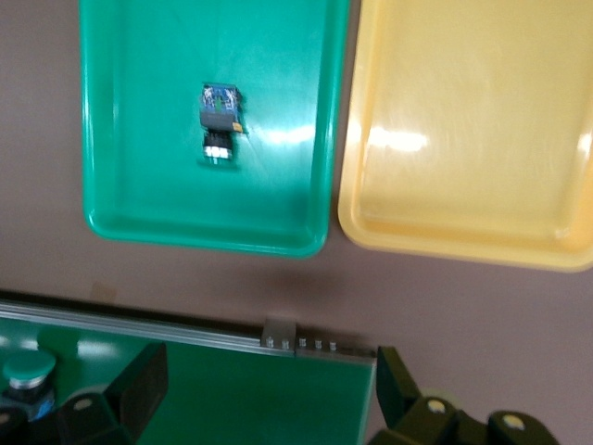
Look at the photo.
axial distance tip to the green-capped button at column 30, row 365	17.2 centimeters.
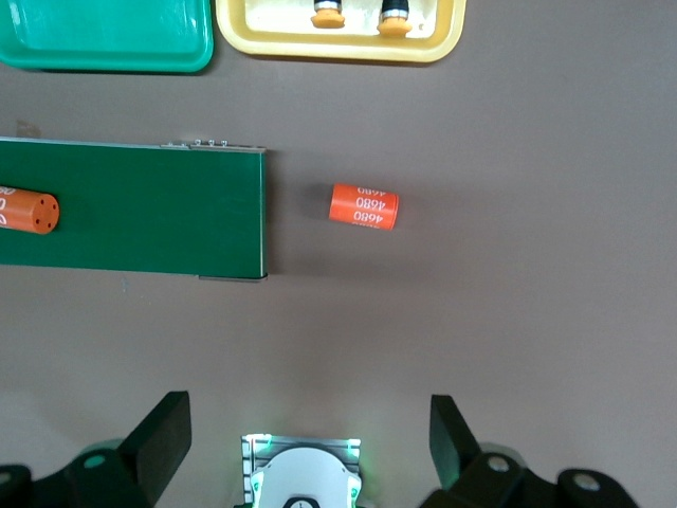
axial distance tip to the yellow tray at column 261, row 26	33.5 centimeters.
